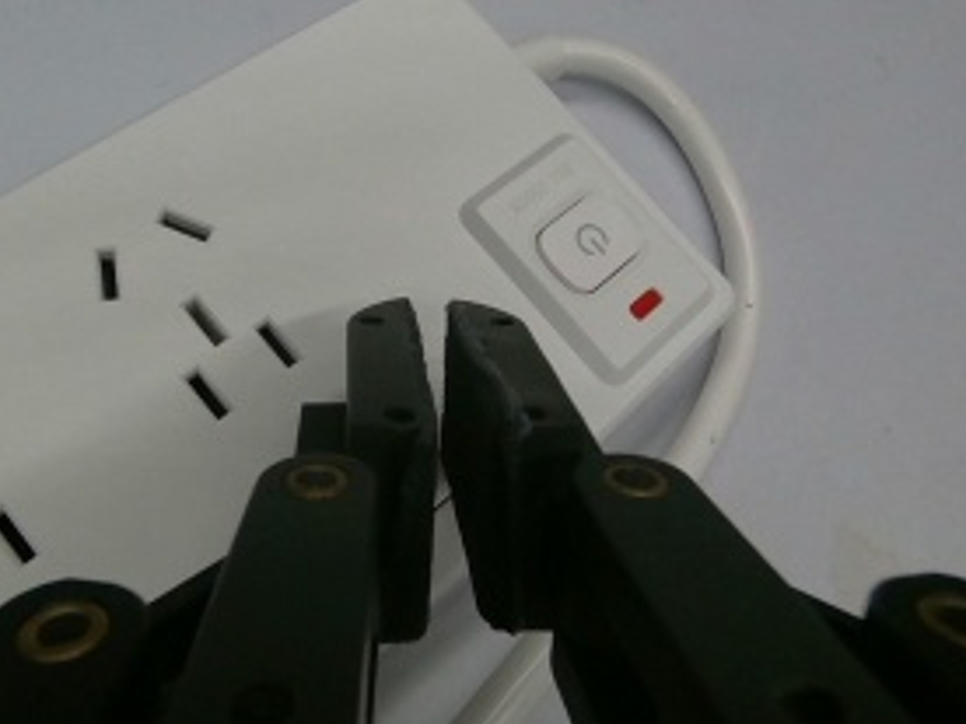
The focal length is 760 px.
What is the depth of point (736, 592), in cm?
5.9
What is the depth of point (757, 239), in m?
0.16
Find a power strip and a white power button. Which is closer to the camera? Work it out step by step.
Power strip: pixel (5, 424), depth ~ 10.2 cm
White power button: pixel (593, 243), depth ~ 12.3 cm
Depths: 10.2 < 12.3
Closer to the camera: power strip
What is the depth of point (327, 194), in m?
0.12
